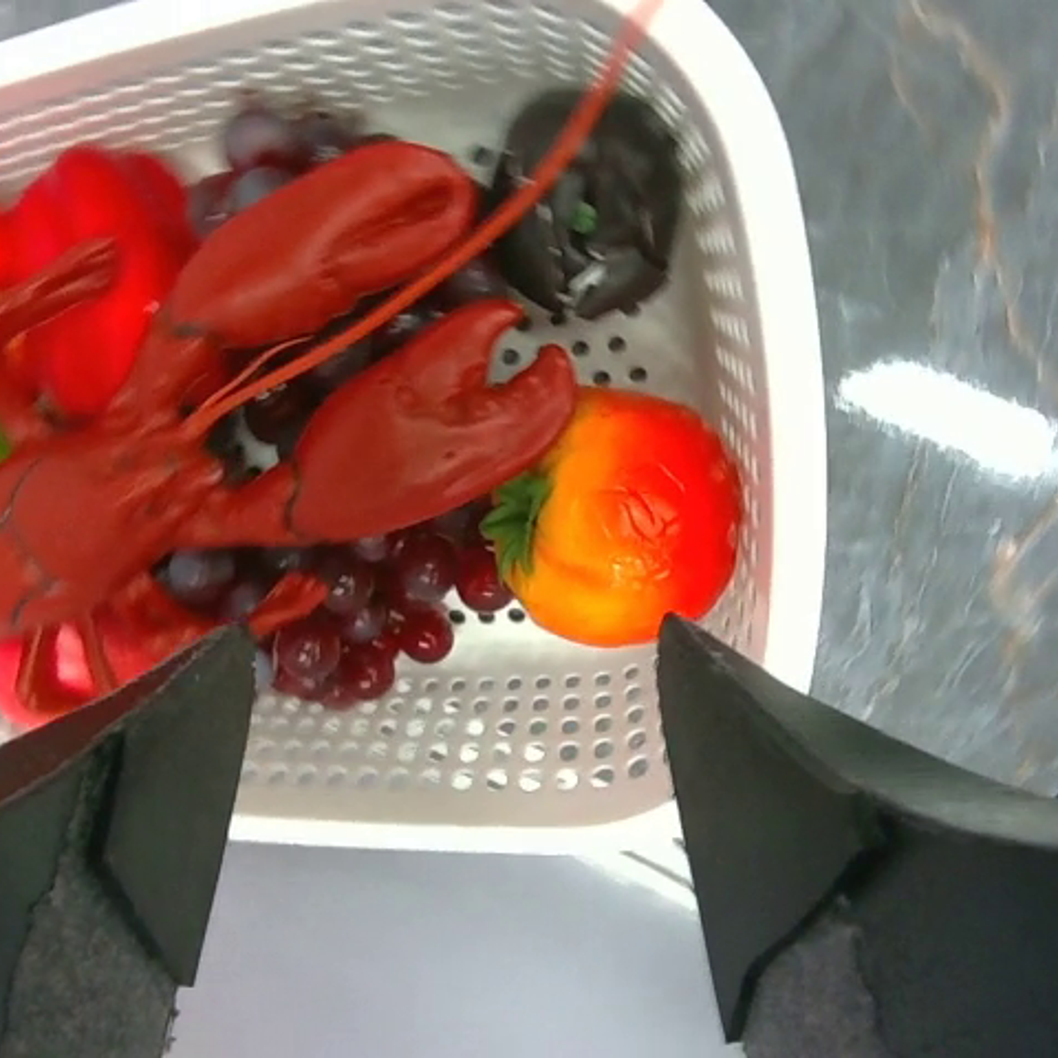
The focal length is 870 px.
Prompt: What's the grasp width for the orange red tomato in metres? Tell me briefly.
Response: 0.060 metres wide.

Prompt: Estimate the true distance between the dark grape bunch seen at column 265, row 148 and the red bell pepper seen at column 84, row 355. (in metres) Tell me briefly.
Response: Straight line: 0.083 metres.

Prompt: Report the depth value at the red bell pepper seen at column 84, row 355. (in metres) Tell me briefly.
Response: The depth is 0.258 metres.

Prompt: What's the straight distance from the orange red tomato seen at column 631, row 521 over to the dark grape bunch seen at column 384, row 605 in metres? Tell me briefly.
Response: ~0.113 metres

